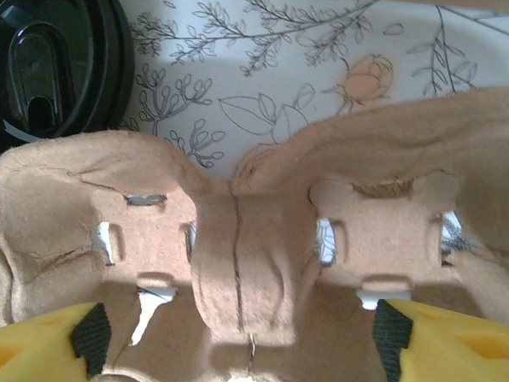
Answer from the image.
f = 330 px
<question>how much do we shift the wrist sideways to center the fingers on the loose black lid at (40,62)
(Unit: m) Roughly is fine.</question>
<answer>The side-to-side move that centers the gripper on the loose black lid at (40,62) is 0.08 meters left.</answer>
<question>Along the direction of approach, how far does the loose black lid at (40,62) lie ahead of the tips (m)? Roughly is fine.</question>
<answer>For the fingertips to be even with the loose black lid at (40,62), the arm must advance 0.08 meters.</answer>
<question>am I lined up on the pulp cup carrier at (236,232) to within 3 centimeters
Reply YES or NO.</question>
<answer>YES</answer>
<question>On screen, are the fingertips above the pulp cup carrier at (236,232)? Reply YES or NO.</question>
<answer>NO.</answer>
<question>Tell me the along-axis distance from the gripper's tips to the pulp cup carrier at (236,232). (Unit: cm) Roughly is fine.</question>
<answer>Moving straight along its axis, the tool tip reaches the level of the pulp cup carrier at (236,232) after 2 centimeters.</answer>
